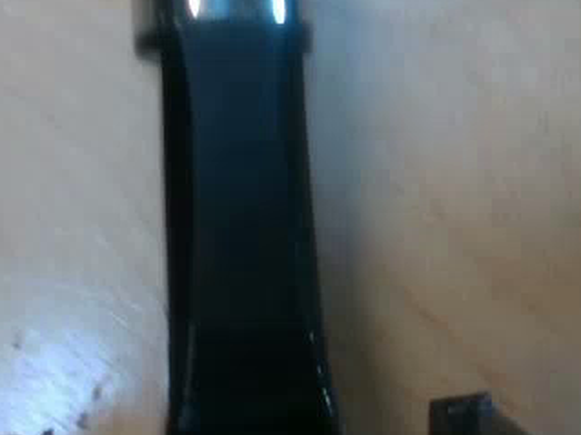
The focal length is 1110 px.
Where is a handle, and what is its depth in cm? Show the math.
Location: (243, 264)
Edges: (170, 281), (315, 275)
Size in the image = √((315 − 170)² + (281 − 275)²) = 145 px
True size ≈ 2.1 cm
Depth = focal length × true size ÷ size in the image = 1110 × 2.1 ÷ 145 = 16.1 cm
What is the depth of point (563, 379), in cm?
18.9
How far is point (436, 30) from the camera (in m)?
0.192
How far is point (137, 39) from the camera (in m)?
0.159
